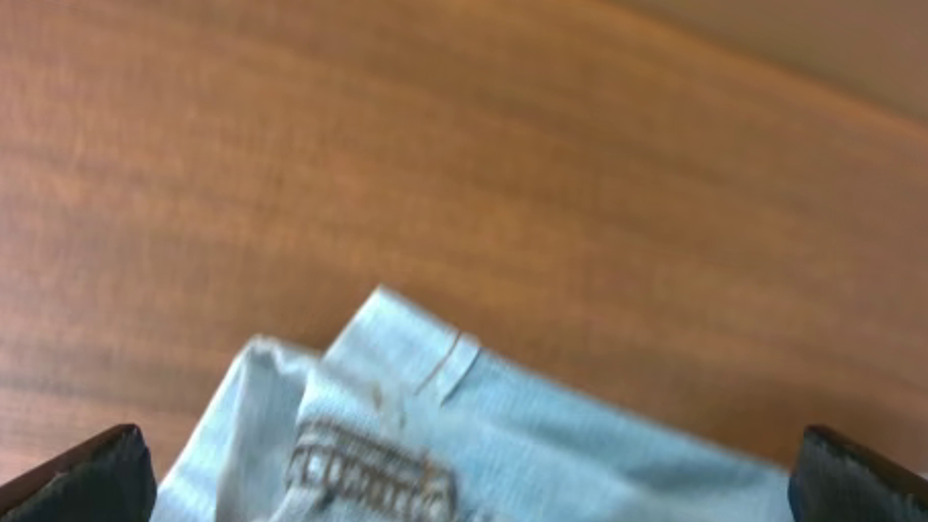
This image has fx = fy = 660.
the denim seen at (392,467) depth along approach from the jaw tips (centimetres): 5
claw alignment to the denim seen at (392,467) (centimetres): 2 left, then 6 down
